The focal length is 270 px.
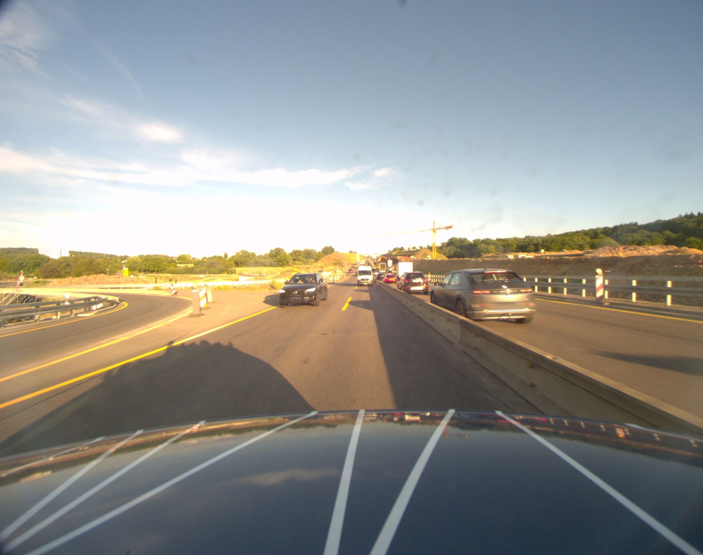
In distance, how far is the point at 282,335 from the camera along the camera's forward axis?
7.73 m

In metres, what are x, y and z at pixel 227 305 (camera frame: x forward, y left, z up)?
(17.68, 8.02, -1.80)

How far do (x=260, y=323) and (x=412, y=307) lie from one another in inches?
227

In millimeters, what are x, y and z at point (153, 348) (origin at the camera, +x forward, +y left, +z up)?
(6977, 4998, -1810)

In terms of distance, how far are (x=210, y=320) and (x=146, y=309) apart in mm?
10146

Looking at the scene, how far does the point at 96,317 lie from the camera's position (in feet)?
47.6

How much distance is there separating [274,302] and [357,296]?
5.84 metres

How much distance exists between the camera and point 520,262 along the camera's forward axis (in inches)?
1321

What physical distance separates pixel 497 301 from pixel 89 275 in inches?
4154

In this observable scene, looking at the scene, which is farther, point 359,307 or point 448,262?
point 448,262

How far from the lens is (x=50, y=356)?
6.77 meters

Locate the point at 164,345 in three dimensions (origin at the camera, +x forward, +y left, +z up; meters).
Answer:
(7.32, 4.95, -1.81)

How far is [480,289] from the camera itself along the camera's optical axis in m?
6.20

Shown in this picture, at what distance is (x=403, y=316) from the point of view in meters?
10.2

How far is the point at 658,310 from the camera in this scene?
9.30m

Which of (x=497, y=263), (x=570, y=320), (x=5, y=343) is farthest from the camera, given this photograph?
(x=497, y=263)

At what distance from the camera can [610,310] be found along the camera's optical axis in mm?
9508

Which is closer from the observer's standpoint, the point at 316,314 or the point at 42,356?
the point at 42,356

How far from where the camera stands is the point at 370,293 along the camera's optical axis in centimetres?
2247

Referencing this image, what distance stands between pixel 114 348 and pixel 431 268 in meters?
70.2

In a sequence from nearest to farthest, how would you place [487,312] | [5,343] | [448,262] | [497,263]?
[487,312] < [5,343] < [497,263] < [448,262]

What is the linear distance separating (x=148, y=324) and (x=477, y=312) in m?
12.3

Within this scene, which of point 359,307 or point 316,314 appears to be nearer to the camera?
point 316,314
